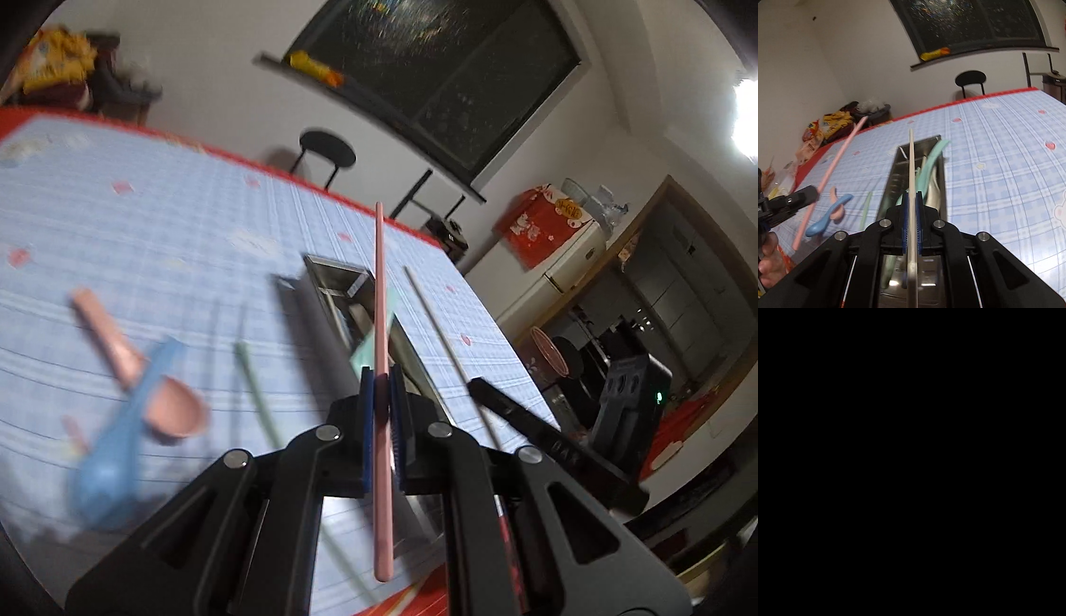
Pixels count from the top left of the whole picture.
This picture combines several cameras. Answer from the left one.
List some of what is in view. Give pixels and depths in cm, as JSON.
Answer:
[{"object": "pink spoon", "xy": [178, 411], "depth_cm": 13.7}]

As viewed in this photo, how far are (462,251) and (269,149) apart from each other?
3.504 ft

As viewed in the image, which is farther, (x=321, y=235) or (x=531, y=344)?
(x=531, y=344)

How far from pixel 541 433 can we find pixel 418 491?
132 millimetres

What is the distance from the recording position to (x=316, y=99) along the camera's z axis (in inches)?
38.66

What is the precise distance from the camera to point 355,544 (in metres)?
0.152

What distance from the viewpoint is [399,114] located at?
49.95 inches

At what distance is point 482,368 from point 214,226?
45.0 cm

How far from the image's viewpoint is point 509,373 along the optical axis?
0.515 m

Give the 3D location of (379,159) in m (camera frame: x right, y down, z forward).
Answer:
(0.000, -0.716, 1.323)

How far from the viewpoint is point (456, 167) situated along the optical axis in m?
1.647

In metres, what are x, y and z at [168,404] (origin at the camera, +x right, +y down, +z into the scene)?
(-0.128, 0.061, 0.136)

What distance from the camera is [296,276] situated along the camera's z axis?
328 millimetres

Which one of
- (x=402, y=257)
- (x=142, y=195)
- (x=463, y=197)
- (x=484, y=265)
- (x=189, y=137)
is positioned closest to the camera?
(x=142, y=195)

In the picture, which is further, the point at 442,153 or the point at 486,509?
the point at 442,153

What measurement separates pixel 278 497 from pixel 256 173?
518mm

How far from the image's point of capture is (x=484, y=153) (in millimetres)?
1668

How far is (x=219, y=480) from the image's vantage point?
53mm
